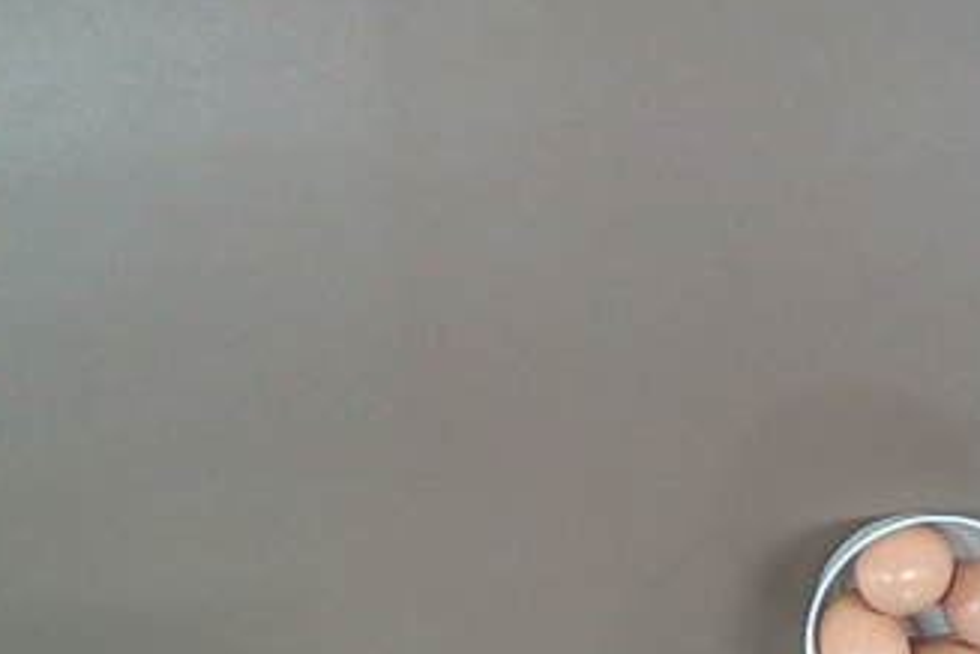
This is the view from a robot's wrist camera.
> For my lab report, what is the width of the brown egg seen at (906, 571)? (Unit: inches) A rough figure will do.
2
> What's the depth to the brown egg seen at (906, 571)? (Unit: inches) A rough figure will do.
20
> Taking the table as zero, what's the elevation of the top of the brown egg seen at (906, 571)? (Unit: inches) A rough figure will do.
2
